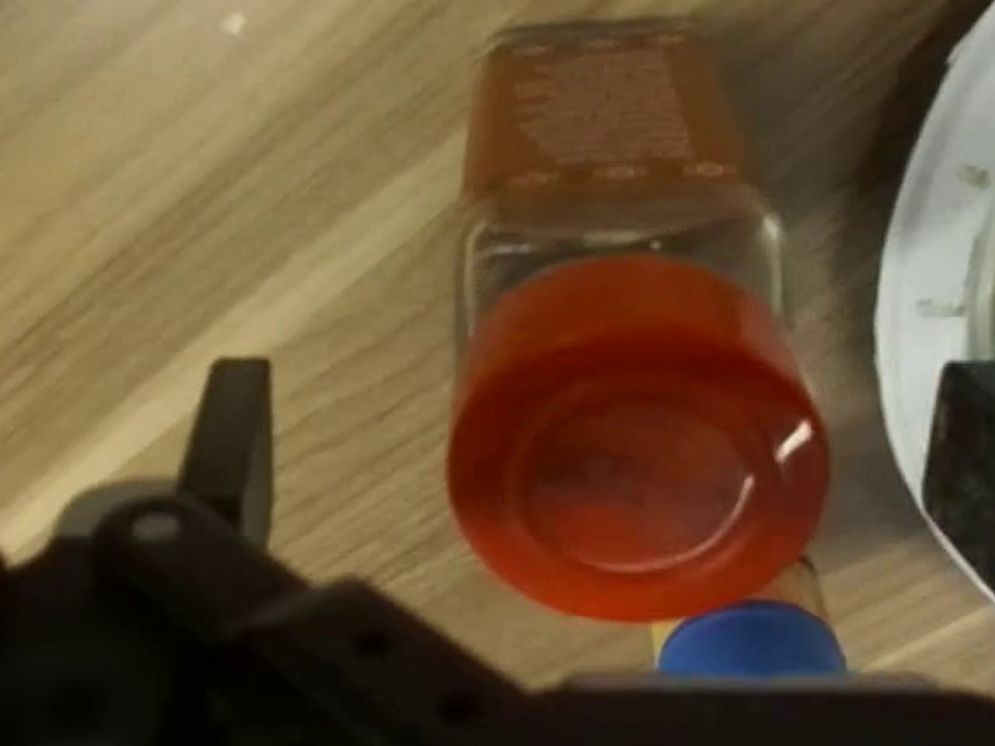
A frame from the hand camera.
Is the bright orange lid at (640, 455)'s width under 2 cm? No
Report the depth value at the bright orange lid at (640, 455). 13.8 cm
